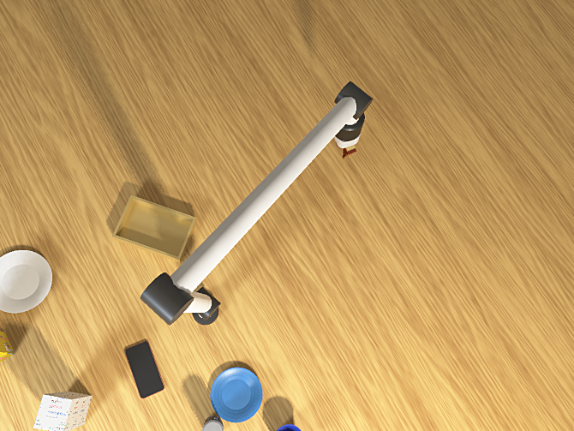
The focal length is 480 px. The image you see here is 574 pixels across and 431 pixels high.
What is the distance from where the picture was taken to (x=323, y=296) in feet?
4.740

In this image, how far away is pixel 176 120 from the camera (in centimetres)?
155.4

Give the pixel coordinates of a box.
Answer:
(62, 411)

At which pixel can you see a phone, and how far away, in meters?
[144,369], 1.304 meters

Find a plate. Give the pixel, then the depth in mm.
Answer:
[236,394], 1323 mm

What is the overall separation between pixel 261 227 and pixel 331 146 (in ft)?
1.206

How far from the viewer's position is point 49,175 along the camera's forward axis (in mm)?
1440

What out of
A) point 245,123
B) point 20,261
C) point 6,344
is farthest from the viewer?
point 245,123

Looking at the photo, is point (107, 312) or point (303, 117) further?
point (303, 117)

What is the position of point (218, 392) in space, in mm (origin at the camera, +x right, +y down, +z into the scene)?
(-188, 483, 1311)

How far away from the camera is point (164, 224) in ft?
4.726

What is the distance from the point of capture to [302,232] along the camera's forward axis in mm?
1497

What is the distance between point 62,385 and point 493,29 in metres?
1.878

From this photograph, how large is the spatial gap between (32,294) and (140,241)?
326mm

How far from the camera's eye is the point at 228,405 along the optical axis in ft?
4.301

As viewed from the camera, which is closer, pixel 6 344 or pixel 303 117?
pixel 6 344

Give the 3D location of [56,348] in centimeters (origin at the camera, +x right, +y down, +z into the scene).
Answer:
(-62.6, 36.1, 129.7)

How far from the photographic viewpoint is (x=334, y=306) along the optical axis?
144.1cm

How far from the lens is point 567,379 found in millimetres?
1473

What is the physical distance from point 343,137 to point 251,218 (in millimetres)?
416
